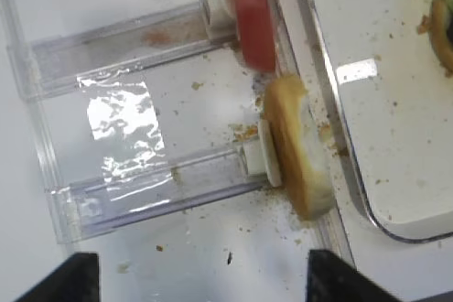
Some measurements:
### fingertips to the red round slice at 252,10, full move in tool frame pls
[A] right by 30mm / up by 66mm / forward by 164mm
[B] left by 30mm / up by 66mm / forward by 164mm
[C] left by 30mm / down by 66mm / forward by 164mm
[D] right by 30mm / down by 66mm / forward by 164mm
[A]

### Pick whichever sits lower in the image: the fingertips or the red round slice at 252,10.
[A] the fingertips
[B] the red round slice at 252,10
[A]

